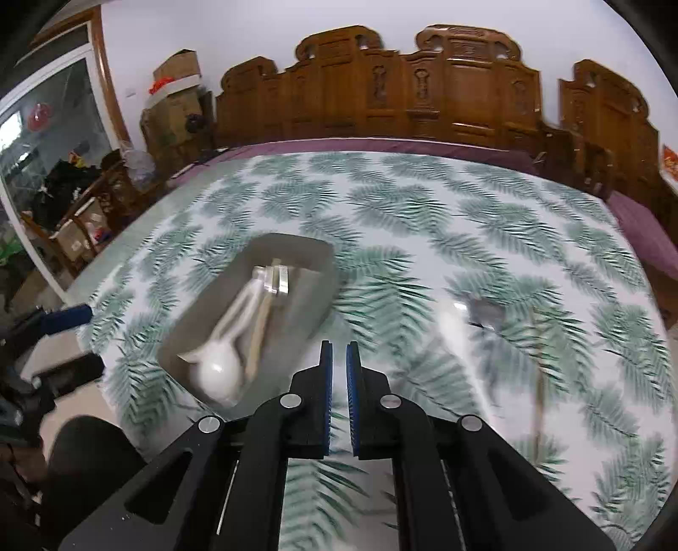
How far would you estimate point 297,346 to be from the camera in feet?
0.790

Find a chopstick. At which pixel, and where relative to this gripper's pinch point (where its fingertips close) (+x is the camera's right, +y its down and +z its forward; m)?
[540,382], offset (0.196, 0.057, 0.054)

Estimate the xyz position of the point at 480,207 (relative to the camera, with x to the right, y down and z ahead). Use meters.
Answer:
(0.252, -0.138, 0.397)

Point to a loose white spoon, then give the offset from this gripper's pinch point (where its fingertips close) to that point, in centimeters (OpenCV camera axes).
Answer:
[449,322], offset (11.6, 0.2, 12.5)

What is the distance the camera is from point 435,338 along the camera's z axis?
0.244m

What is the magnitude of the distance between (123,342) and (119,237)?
0.550 m

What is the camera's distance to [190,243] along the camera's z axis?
46.3 centimetres

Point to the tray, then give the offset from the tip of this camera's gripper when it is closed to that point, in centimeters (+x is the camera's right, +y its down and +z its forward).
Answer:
[297, 242], offset (-5.0, -9.0, 18.4)

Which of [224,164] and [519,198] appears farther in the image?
[224,164]

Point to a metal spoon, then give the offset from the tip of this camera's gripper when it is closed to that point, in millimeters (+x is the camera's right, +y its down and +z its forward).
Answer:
(487, 316), offset (162, -4, 119)

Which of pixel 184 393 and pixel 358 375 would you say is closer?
pixel 358 375

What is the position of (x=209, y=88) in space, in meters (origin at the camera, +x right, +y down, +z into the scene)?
(-1.034, -1.587, 1.461)

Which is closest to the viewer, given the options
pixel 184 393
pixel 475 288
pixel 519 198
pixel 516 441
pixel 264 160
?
pixel 516 441

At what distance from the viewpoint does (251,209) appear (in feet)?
1.686

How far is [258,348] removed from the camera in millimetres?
254

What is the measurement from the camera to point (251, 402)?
19.4 centimetres

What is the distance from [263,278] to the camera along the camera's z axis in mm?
323

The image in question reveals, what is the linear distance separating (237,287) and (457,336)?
0.264 m

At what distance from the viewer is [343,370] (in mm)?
236

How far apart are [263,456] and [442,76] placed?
1.417 meters

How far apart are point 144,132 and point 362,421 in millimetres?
2426
